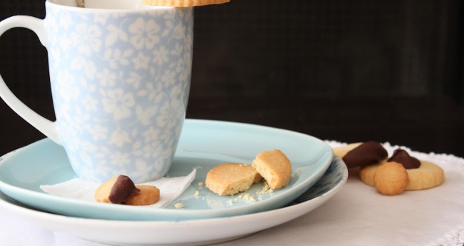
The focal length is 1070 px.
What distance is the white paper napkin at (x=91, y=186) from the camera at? 27.0 inches from the camera.
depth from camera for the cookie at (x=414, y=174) Around 29.0 inches.
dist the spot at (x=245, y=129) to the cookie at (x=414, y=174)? Roughly 5.1 inches in a straight line.
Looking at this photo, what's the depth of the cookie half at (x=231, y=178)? About 26.2 inches from the camera.
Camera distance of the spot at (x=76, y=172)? The spot at (x=76, y=172) sits about 28.0 inches away.
